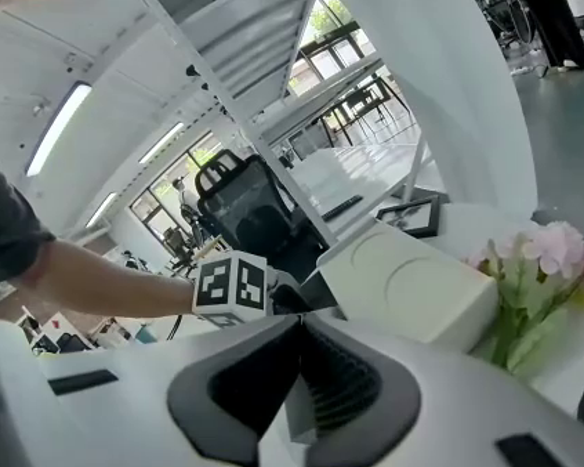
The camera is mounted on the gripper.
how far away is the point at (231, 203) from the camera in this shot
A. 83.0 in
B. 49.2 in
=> B. 49.2 in
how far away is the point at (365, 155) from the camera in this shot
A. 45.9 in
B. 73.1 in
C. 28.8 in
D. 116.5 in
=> A. 45.9 in
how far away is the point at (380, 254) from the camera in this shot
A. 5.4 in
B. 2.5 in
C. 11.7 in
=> C. 11.7 in
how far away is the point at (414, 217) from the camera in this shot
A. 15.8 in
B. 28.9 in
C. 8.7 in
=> A. 15.8 in
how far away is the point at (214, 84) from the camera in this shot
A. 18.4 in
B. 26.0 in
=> A. 18.4 in
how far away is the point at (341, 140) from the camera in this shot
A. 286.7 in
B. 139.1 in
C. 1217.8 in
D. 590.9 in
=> B. 139.1 in
